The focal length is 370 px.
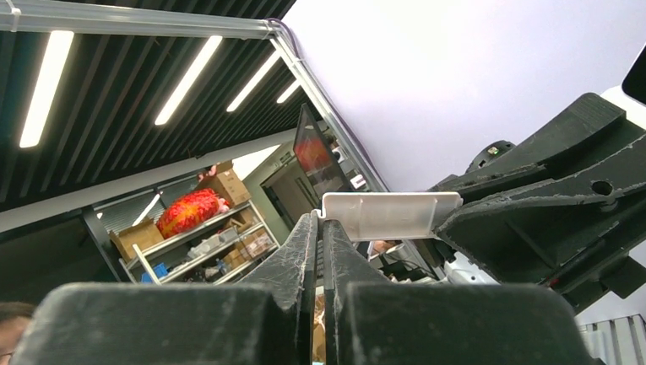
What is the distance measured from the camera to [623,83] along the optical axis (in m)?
0.199

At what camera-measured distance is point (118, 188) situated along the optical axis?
381.0 centimetres

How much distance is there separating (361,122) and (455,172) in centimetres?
23.9

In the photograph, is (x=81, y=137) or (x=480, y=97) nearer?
(x=480, y=97)

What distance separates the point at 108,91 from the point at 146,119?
597mm

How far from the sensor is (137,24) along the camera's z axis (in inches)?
23.78

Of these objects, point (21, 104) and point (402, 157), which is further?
point (21, 104)

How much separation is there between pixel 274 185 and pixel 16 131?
9.083 ft

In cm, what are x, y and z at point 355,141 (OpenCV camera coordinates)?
(7.7, -9.7, 85.7)

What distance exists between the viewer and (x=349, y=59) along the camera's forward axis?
812 mm

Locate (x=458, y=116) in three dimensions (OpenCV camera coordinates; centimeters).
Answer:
(26.9, -13.1, 71.8)

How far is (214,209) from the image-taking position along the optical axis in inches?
154.18

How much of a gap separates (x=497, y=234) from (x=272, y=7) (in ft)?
9.669

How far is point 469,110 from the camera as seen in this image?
70.4cm

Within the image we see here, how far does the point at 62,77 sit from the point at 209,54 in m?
0.958

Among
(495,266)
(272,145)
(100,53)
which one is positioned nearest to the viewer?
(495,266)

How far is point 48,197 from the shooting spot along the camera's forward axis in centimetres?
342.9

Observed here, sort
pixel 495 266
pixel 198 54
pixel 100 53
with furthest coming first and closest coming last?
pixel 198 54 > pixel 100 53 > pixel 495 266

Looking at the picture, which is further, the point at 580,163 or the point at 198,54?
the point at 198,54

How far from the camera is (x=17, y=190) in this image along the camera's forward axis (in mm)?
3090

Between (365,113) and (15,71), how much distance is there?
230.0cm

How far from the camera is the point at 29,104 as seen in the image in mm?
2279

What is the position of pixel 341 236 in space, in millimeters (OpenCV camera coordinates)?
(6, 17, 115)
